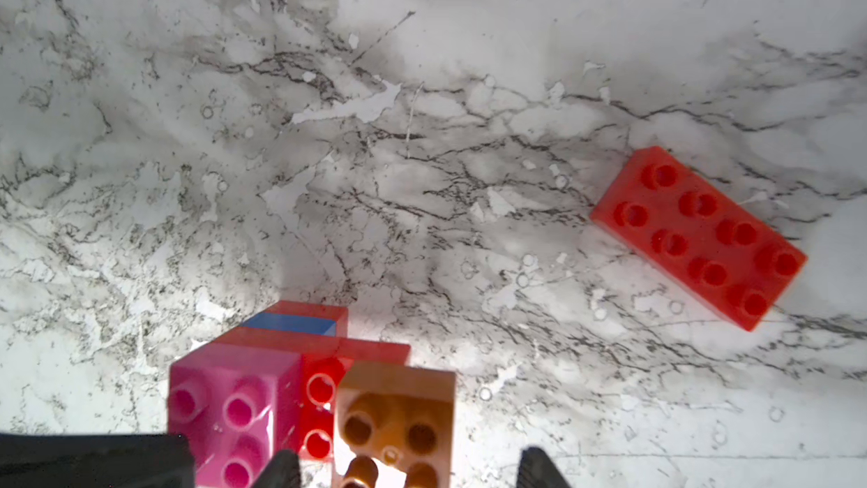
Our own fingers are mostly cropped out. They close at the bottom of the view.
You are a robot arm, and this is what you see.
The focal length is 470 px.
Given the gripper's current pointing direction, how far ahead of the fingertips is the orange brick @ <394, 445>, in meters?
About 0.021 meters.

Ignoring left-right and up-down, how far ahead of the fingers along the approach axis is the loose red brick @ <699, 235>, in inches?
About 3.3 inches.

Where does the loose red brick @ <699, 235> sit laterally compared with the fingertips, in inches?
Right: 4.0 inches.

